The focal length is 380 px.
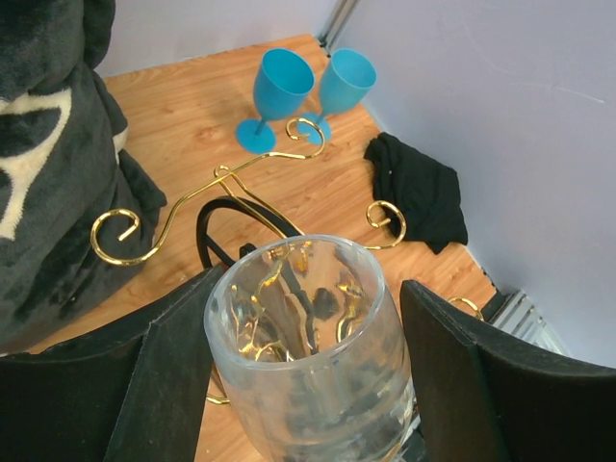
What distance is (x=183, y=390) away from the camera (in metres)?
0.094

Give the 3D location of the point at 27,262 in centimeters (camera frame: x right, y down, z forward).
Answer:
(-21.9, 2.1, 28.4)

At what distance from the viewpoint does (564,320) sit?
0.779 metres

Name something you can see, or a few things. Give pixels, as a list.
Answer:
- wine glass (318, 405)

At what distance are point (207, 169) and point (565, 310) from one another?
0.758 m

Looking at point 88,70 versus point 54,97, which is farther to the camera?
point 88,70

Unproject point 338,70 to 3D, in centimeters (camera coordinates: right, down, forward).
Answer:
(4.1, -27.5, 63.1)

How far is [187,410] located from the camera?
97 millimetres

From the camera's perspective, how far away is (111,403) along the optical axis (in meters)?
0.062

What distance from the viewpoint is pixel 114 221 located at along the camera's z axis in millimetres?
377

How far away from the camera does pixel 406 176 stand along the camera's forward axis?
0.737 meters

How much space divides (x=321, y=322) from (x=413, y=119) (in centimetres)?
76.7

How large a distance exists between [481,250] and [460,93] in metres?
0.348

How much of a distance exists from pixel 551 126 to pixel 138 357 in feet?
2.451

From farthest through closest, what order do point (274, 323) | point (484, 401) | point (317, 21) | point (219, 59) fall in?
point (317, 21) → point (219, 59) → point (274, 323) → point (484, 401)

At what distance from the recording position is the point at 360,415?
0.369 feet

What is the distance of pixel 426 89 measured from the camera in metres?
0.772

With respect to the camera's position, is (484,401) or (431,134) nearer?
(484,401)
